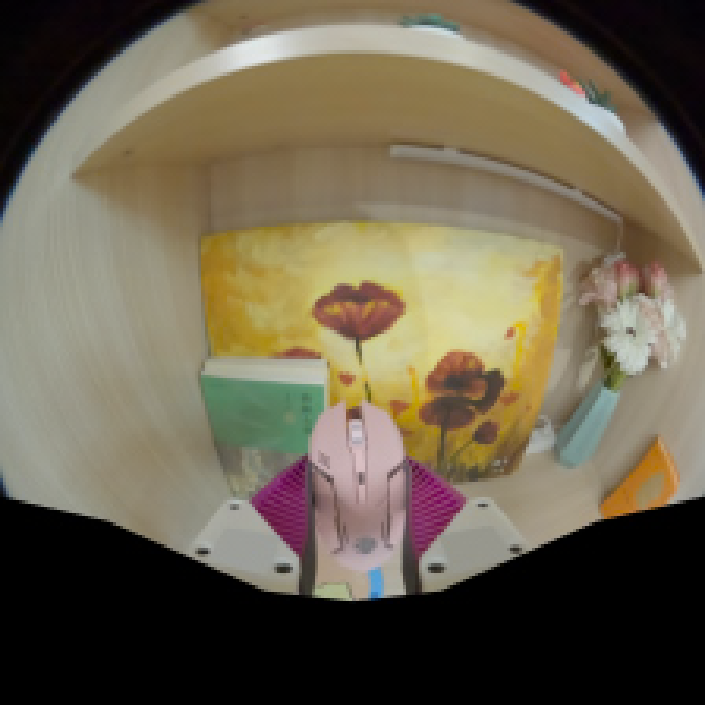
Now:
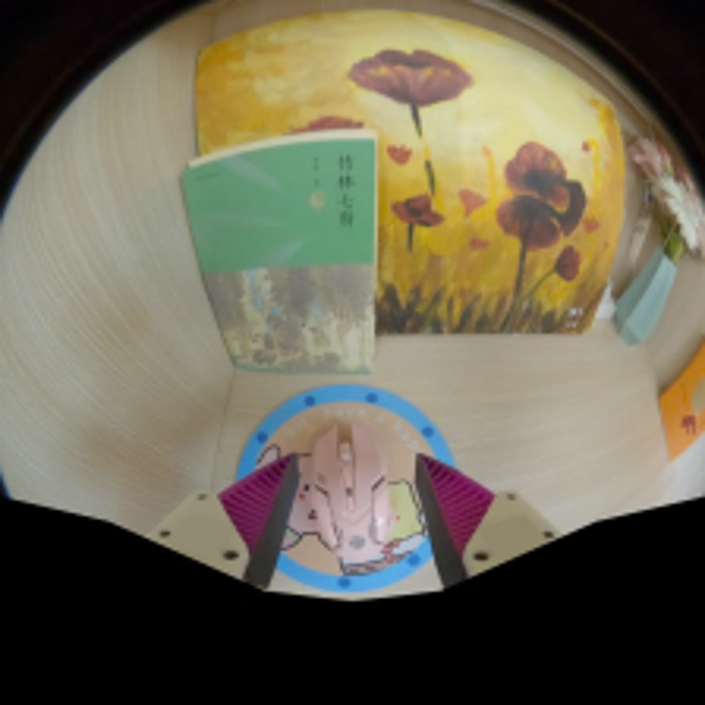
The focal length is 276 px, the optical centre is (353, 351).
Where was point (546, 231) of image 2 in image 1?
[462, 416]
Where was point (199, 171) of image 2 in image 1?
[212, 380]
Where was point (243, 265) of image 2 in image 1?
[243, 444]
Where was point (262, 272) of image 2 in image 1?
[256, 450]
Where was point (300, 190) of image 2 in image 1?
[279, 410]
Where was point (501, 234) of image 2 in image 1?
[423, 425]
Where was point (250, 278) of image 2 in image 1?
[248, 451]
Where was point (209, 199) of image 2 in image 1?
[220, 400]
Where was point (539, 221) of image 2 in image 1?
[456, 411]
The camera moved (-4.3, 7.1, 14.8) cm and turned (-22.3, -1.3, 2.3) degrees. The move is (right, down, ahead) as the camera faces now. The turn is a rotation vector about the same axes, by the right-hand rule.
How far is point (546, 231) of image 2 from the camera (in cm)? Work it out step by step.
In image 1: (462, 416)
Lens distortion: too large to triangulate
Depth by eye ~ 22.0 cm
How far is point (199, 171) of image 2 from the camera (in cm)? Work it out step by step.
In image 1: (212, 380)
Lens distortion: too large to triangulate
Depth by eye ~ 16.7 cm
